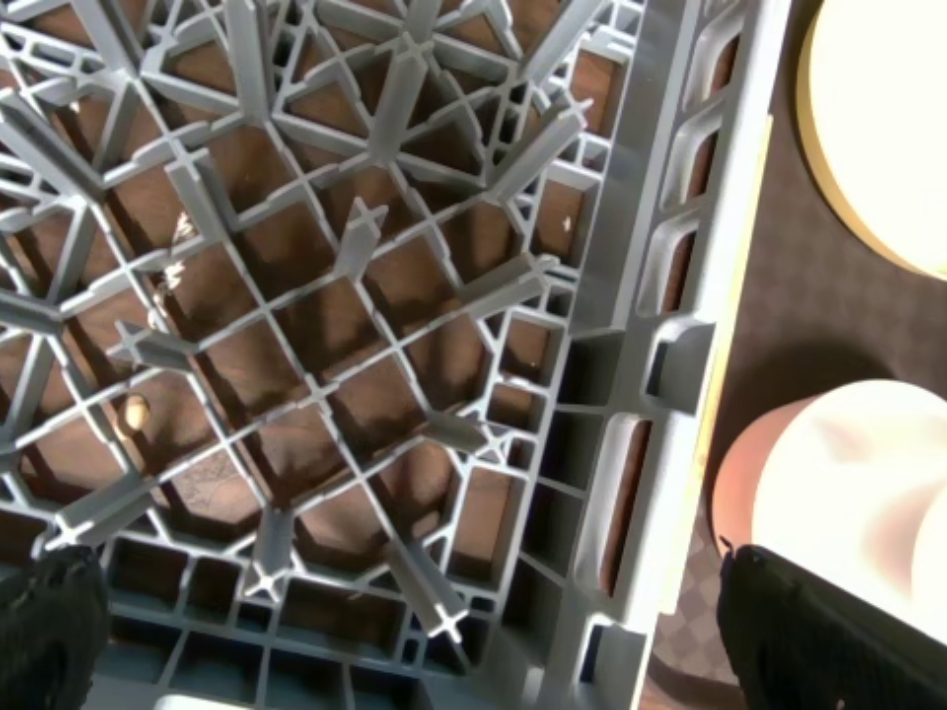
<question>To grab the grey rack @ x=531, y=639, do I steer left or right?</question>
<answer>Right.</answer>
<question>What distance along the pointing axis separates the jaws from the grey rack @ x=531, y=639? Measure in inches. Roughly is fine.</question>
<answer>About 4 inches.</answer>
